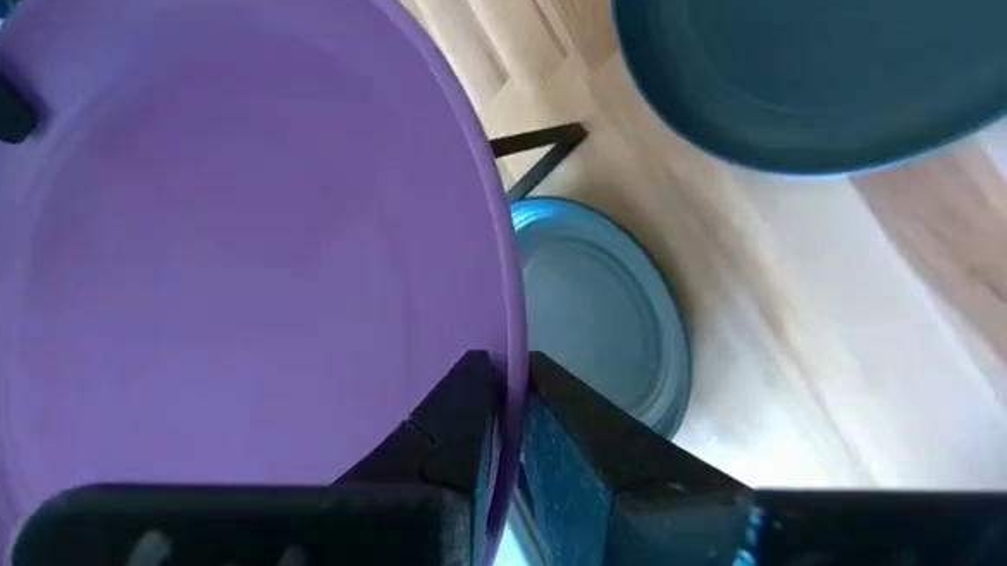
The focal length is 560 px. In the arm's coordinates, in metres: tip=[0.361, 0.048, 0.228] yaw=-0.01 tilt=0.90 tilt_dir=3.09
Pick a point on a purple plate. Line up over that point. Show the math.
Purple plate: at (212, 272)
Going straight down, the gripper lands at: (891, 220)
Error right in the picture ≈ -0.087 m
Error up in the picture ≈ 0.006 m (measured parallel to the ground, though from here the point appears below the landing spot)
Picture right, in the arm's axes = (cos(yaw), sin(yaw)) = (cos(-0.01), sin(-0.01)) = (1.000, -0.010)
Picture up, in the arm's axes = (-sin(yaw), cos(yaw)) = (0.010, 1.000)
Move = error right × picture right + error up × picture up = -0.087 × (1.000, -0.010) + 0.006 × (0.010, 1.000) = (-0.087, 0.007) m
Target = tip + move = (0.361, 0.048) + (-0.087, 0.007) = (0.274, 0.055) m
Distance to move = √((-0.087)² + 0.007²) = 0.087 m
Lined up before moving (within 0.02 m)? 0.087 ≥ 0.02, so no
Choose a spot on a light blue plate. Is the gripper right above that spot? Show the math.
Light blue plate: at (606, 327)
Going straight down, the gripper lands at: (891, 220)
Error right in the picture ≈ -0.141 m
Error up in the picture ≈ -0.096 m
Picture right, in the arm's axes = (cos(yaw), sin(yaw)) = (cos(-0.01), sin(-0.01)) = (1.000, -0.010)
Picture up, in the arm's axes = (-sin(yaw), cos(yaw)) = (0.010, 1.000)
Move = error right × picture right + error up × picture up = -0.141 × (1.000, -0.010) + (-0.096) × (0.010, 1.000) = (-0.142, -0.095) m
Target = tip + move = (0.361, 0.048) + (-0.142, -0.095) = (0.219, -0.047) m
Distance to move = √((-0.142)² + (-0.095)²) = 0.171 m
Lined up (within 0.02 m)? 0.171 ≥ 0.02, so no
